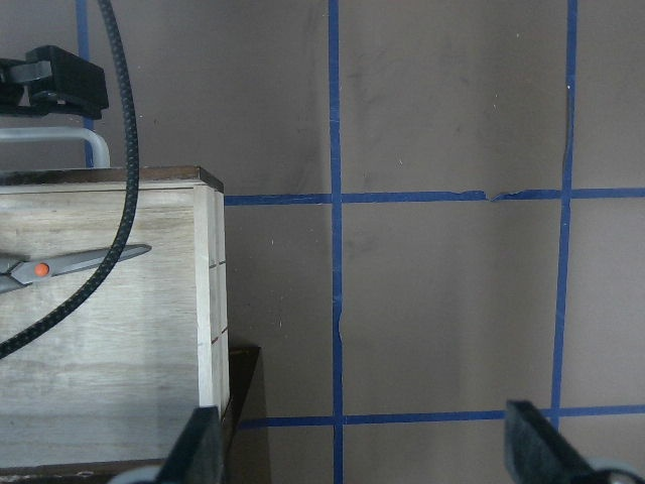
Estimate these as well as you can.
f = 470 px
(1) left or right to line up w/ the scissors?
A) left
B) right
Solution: A)
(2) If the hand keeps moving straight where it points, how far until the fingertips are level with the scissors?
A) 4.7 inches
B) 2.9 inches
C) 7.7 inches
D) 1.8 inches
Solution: C)
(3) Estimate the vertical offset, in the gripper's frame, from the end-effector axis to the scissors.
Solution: Up by 0.5 inches.
